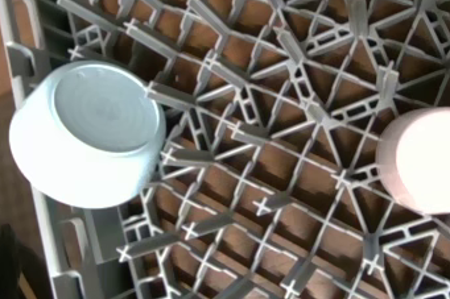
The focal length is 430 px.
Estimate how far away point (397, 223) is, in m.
0.326
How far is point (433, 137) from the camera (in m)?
0.242
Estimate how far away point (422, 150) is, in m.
0.243
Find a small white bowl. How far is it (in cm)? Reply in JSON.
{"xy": [87, 128], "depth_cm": 29.6}
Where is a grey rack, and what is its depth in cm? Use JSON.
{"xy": [265, 269], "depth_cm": 35.5}
